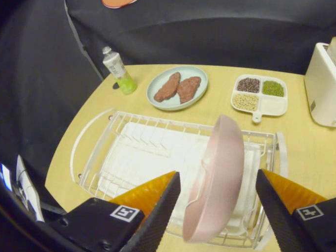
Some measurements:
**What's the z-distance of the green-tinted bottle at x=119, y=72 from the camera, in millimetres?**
482 millimetres

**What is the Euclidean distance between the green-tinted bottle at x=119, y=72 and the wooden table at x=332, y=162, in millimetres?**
673 millimetres

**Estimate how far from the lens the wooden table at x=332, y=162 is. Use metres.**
0.201 metres

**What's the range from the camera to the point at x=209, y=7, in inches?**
13.9 inches

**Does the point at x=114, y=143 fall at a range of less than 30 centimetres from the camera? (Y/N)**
N

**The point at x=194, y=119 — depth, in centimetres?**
40.7 centimetres

